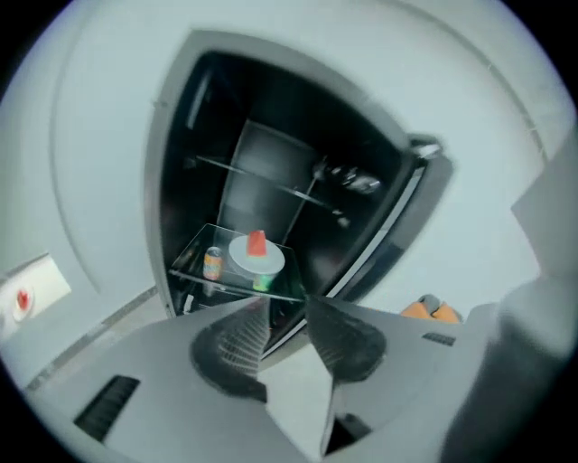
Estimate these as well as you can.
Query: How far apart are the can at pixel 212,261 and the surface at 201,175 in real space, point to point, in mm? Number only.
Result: 292
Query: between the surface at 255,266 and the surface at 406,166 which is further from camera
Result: surface at 255,266
